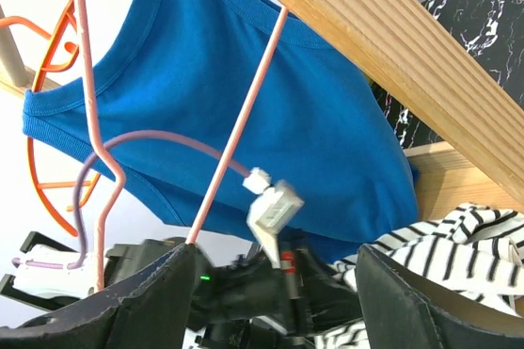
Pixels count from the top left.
For horizontal centring in the image, the blue cloth near 177,69 has to move to the right.
The correct sideways move for the gripper to avoid the black-and-white striped garment near 481,252 is to the left.
The answer for where the blue cloth near 177,69 is vertically in the image relative to the black-and-white striped garment near 481,252 is up.
